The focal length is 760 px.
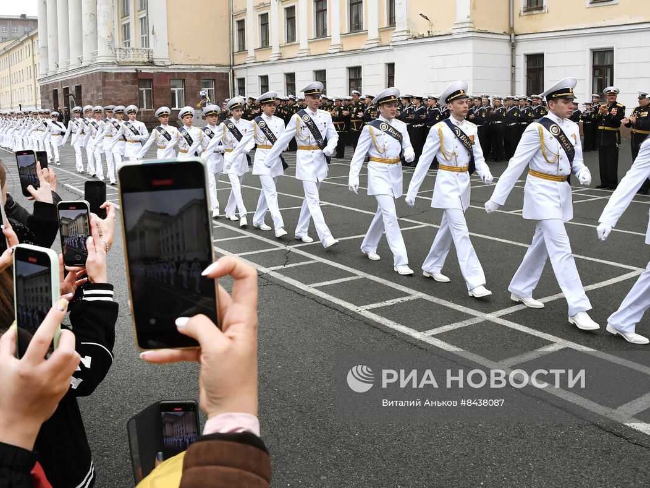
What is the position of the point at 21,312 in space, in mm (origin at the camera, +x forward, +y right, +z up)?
(1757, -693, -157)

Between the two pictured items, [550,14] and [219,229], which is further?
[550,14]

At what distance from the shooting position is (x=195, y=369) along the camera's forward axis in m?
5.81

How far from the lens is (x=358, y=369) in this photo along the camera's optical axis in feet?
18.7

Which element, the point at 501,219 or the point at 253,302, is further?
the point at 501,219

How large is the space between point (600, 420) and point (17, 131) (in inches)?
1386

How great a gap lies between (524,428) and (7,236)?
3.25 m

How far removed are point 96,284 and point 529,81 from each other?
2961cm

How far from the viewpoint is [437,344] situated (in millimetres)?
6320

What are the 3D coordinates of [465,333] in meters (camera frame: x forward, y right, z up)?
(6.64, 1.23, -0.78)

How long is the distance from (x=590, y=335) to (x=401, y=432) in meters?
2.72

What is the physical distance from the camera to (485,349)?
20.2 feet

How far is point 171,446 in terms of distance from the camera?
11.3 feet

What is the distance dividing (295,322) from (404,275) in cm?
241

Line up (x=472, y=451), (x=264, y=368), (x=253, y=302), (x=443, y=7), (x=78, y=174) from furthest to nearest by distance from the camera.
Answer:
1. (x=443, y=7)
2. (x=78, y=174)
3. (x=264, y=368)
4. (x=472, y=451)
5. (x=253, y=302)

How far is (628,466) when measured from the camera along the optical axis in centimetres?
406

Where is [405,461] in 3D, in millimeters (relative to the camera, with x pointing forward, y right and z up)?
(4190, 443, -1194)

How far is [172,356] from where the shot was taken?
147 cm

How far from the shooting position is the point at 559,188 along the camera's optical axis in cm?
725

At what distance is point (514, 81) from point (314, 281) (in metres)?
23.8

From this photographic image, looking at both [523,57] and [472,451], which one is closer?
[472,451]

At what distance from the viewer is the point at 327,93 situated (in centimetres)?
4010

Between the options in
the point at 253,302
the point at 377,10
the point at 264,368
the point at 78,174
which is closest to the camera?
the point at 253,302
